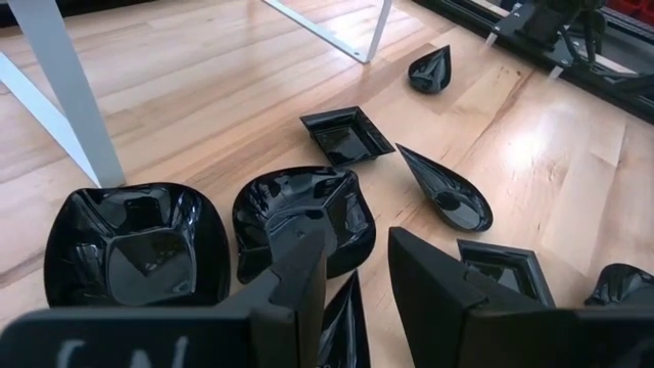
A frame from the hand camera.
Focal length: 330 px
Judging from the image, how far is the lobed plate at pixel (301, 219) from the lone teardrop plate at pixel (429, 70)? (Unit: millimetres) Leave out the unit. 270
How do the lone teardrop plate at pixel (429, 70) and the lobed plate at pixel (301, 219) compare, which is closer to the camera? lobed plate
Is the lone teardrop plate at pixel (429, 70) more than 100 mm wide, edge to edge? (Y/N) N.
